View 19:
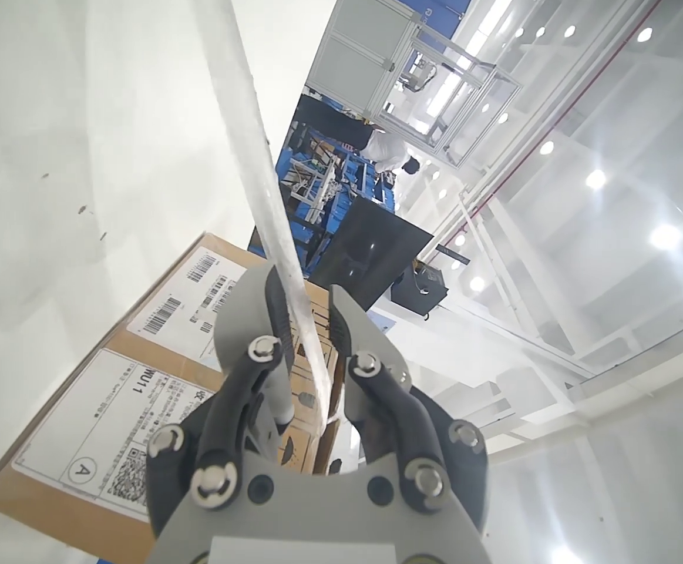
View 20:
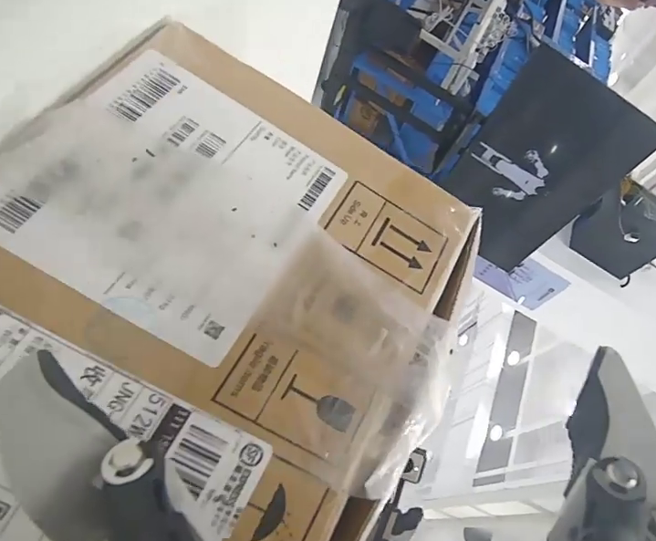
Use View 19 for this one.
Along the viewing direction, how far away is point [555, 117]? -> ~5.36 metres.
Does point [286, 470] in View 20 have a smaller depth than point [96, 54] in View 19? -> No.
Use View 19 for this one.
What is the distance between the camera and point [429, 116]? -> ~3.81 metres.
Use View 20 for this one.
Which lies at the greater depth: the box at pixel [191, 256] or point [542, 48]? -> Point [542, 48].
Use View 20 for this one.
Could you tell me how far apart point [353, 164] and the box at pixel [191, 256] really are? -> ~0.08 metres.
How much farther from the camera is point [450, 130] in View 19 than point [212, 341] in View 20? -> 3.14 metres.
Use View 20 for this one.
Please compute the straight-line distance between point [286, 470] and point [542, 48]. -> ~2.49 metres.
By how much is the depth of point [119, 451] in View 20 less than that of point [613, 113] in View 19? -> 4.46 metres.
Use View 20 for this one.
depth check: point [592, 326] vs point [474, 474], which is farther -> Point [474, 474].
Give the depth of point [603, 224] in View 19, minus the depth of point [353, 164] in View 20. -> 4.82 metres.
